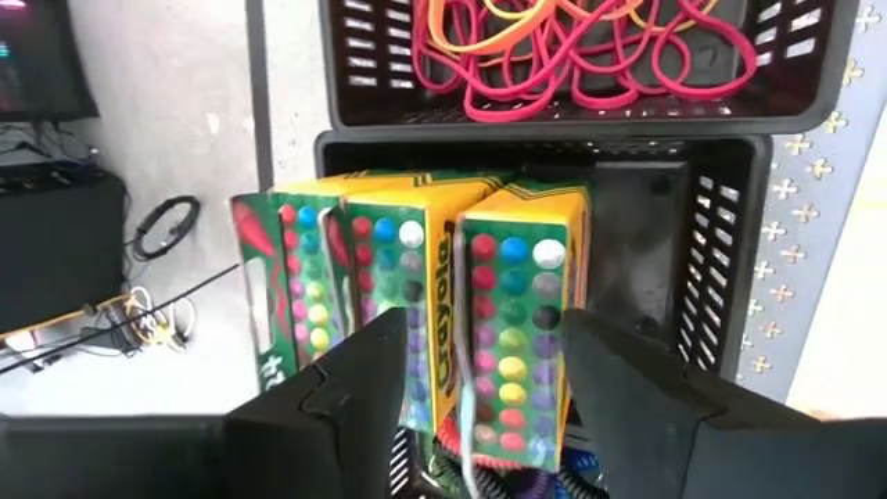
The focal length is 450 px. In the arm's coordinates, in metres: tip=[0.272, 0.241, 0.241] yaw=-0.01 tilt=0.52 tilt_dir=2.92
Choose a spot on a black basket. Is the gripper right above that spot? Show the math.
Black basket: at (798, 29)
Where the gripper would land: (502, 320)
Gap right in the image ≈ 0.060 m
Gap up in the image ≈ 0.075 m
Image right, in the arm's axes = (cos(yaw), sin(yaw)) = (cos(-0.01), sin(-0.01)) = (1.000, -0.010)
Image up, in the arm's axes = (-sin(yaw), cos(yaw)) = (0.010, 1.000)
Move = gap right · image right + gap up · image up = 0.060 · (1.000, -0.010) + 0.075 · (0.010, 1.000) = (0.061, 0.074) m
Target = tip + move = (0.272, 0.241) + (0.061, 0.074) = (0.333, 0.315) m
Distance to move = √(0.061² + 0.074²) = 0.096 m
Lined up (within 0.02 m)? 0.096 ≥ 0.02, so no
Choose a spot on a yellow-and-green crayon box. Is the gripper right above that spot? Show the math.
Yellow-and-green crayon box: at (524, 229)
Where the gripper would land: (502, 320)
Gap right in the image ≈ 0.005 m
Gap up in the image ≈ 0.024 m
Image right, in the arm's axes = (cos(yaw), sin(yaw)) = (cos(-0.01), sin(-0.01)) = (1.000, -0.010)
Image up, in the arm's axes = (-sin(yaw), cos(yaw)) = (0.010, 1.000)
Move = gap right · image right + gap up · image up = 0.005 · (1.000, -0.010) + 0.024 · (0.010, 1.000) = (0.005, 0.024) m
Target = tip + move = (0.272, 0.241) + (0.005, 0.024) = (0.277, 0.265) m
Distance to move = √(0.005² + 0.024²) = 0.025 m
Lined up (within 0.02 m)? 0.025 ≥ 0.02, so no
